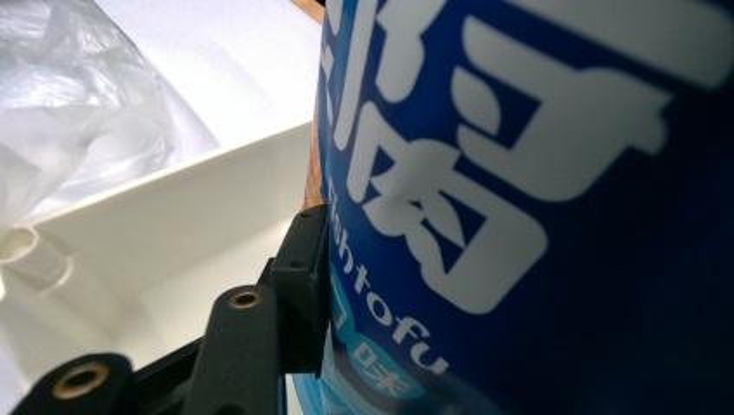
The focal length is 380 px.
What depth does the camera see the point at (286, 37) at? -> 43.3 centimeters
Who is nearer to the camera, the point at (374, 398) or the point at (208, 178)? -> the point at (374, 398)
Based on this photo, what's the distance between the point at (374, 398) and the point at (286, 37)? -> 43.5 centimeters
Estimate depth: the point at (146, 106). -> 21.4 centimeters
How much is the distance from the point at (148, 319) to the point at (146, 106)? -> 12.2 centimeters
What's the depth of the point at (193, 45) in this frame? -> 39.7 centimeters
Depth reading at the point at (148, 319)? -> 21.5 centimeters
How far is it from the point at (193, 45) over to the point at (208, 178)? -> 27.0 centimeters
